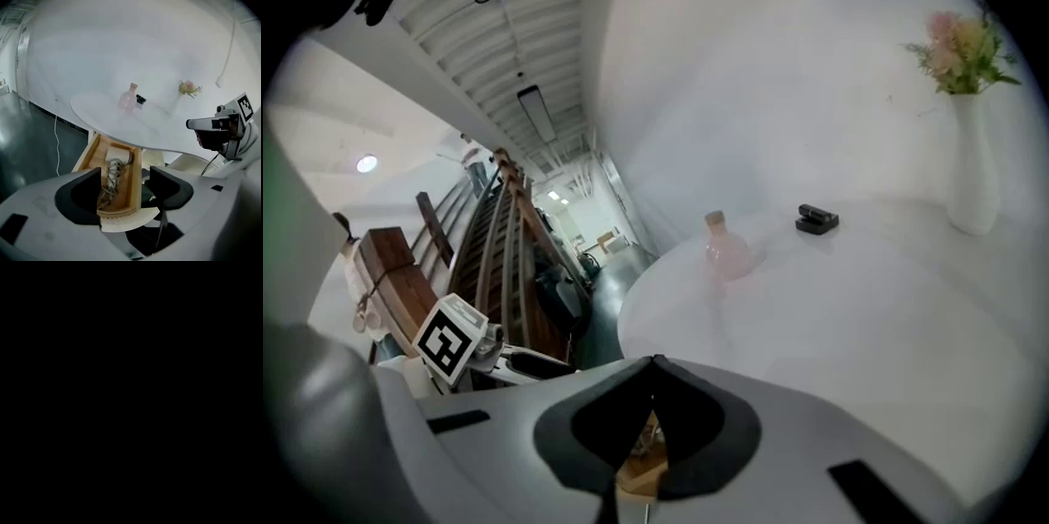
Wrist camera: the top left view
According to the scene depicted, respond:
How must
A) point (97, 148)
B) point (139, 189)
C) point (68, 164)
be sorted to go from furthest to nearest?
point (68, 164), point (97, 148), point (139, 189)

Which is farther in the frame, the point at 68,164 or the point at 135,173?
the point at 68,164

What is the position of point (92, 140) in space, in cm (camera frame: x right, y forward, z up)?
(-14.7, 28.1, -4.2)

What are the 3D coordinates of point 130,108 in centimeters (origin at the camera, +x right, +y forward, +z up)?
(0.0, 32.8, 9.7)

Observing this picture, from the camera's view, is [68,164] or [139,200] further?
[68,164]

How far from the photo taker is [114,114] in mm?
245

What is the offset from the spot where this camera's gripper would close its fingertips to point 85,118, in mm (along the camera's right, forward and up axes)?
(-111, 60, 83)

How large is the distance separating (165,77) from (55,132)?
1.502 meters

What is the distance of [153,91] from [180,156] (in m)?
0.640

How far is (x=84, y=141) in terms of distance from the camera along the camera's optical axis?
97.1 cm

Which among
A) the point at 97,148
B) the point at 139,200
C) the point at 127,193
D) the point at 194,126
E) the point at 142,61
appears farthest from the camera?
the point at 142,61

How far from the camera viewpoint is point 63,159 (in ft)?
2.202

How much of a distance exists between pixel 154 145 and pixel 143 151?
0.189m

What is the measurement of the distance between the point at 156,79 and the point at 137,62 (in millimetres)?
212

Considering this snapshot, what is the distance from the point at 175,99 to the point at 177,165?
0.570 metres

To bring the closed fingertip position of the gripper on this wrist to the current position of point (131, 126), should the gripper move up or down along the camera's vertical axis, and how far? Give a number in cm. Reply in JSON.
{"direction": "up", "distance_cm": 6.6}

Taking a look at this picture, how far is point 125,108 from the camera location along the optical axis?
1.044 ft

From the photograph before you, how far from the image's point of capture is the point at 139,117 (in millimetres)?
301

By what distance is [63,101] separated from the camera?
0.791m

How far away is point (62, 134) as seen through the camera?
87.5 centimetres

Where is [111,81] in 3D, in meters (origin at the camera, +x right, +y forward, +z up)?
(-0.171, 0.631, 0.459)

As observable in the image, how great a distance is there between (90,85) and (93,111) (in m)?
0.683

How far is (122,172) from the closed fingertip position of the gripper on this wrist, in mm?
264

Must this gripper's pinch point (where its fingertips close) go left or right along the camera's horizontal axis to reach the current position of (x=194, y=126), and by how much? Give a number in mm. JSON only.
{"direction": "right", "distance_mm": 158}

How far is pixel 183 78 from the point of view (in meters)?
0.538

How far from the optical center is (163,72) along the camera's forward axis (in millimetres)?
543

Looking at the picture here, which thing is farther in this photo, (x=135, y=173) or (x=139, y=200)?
(x=135, y=173)
